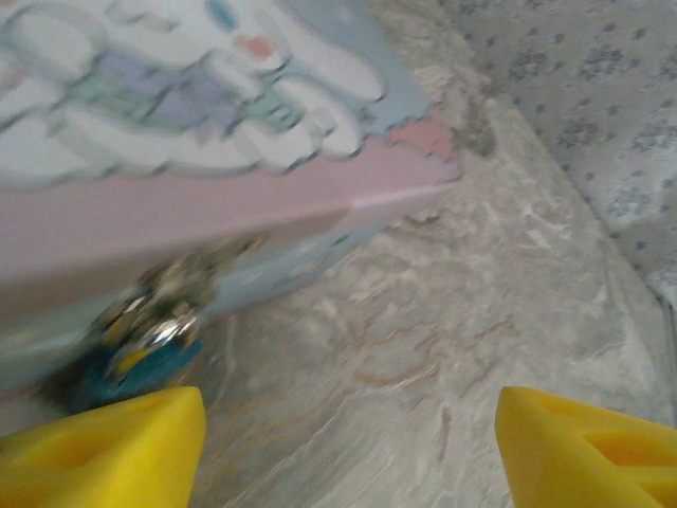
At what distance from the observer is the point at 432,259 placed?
0.756 ft

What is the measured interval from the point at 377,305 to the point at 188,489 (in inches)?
4.38

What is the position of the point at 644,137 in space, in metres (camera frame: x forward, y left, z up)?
(0.520, -0.382, 0.149)

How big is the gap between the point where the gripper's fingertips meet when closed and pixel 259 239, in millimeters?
45

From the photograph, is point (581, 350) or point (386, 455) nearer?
point (386, 455)

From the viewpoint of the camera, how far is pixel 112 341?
81 millimetres

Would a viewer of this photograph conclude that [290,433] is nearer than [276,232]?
No

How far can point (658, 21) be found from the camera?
0.477m

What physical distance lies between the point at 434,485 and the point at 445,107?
1.002ft

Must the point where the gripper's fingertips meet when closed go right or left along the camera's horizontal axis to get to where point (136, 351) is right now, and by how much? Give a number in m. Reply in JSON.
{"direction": "left", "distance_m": 0.042}

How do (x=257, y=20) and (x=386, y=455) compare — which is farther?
(x=386, y=455)

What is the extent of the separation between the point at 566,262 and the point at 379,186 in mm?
341

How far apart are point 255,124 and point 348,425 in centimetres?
11.0

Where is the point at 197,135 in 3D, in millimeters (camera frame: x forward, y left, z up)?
(66, 23, 19)

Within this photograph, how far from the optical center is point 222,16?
0.083 m

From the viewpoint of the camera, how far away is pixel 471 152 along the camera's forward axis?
35.1 cm

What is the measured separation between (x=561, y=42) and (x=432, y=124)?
0.539 meters

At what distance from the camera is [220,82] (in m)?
0.074

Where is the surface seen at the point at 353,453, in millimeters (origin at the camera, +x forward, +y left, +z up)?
(141, -3, -68)

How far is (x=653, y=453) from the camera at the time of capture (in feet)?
0.218

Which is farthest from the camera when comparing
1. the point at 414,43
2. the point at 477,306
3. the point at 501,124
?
the point at 501,124

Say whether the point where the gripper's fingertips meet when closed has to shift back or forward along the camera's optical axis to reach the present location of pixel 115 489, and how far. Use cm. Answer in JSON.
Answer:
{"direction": "back", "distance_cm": 3.2}

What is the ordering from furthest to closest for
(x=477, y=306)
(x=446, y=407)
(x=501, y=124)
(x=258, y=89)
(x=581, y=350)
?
1. (x=501, y=124)
2. (x=581, y=350)
3. (x=477, y=306)
4. (x=446, y=407)
5. (x=258, y=89)

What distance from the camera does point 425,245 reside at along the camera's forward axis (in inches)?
9.20

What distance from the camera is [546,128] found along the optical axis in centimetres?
57.5

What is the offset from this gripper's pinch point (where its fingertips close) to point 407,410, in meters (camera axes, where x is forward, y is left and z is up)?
(0.073, -0.024, -0.027)

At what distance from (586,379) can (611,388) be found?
0.127ft
